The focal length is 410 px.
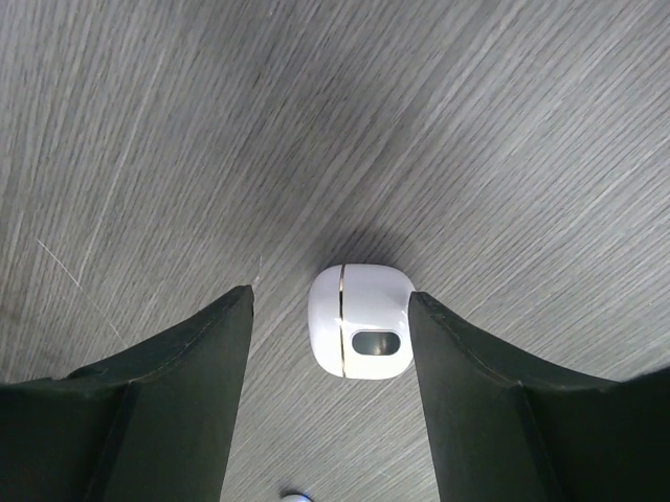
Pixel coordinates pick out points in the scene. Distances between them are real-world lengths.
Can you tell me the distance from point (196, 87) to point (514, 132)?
0.11m

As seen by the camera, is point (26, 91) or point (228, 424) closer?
point (228, 424)

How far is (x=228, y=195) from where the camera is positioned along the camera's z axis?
0.16 meters

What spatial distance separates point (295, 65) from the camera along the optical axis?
0.14m

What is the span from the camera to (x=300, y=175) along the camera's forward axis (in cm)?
15.6

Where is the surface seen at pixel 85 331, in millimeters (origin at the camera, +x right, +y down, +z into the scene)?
(-131, 42, 212)

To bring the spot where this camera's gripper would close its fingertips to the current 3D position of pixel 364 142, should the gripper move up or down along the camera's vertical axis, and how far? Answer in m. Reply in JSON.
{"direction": "up", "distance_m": 0.057}

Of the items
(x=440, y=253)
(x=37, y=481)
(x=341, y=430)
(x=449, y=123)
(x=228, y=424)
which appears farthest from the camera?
(x=341, y=430)

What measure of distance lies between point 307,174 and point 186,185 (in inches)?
1.95

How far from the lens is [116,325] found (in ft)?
0.68

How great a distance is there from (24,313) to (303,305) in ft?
0.49

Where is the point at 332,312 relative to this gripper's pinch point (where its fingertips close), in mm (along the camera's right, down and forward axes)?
(1, 6, 8)

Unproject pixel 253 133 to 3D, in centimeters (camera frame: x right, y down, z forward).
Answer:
(-3.0, -4.3, 15.0)

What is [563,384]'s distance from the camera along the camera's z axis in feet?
0.21

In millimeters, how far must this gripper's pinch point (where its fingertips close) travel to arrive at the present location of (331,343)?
24

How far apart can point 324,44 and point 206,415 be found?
4.56 inches

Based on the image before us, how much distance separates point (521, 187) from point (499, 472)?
0.349 feet

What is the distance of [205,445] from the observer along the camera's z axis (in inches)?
3.79

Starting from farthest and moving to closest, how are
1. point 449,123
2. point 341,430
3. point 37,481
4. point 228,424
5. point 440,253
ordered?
point 341,430 → point 440,253 → point 449,123 → point 228,424 → point 37,481

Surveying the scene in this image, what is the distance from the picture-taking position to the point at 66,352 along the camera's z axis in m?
0.22

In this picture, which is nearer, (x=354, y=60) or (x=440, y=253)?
(x=354, y=60)

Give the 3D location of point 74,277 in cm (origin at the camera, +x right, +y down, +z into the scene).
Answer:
(-12.6, 1.3, 19.5)

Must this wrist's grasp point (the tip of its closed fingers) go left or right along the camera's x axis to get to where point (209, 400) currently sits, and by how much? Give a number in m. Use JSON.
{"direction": "left", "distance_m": 0.028}

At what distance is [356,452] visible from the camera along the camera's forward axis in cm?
23.3

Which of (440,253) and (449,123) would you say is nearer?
(449,123)

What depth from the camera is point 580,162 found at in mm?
141

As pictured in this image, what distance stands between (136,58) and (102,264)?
3.76 inches
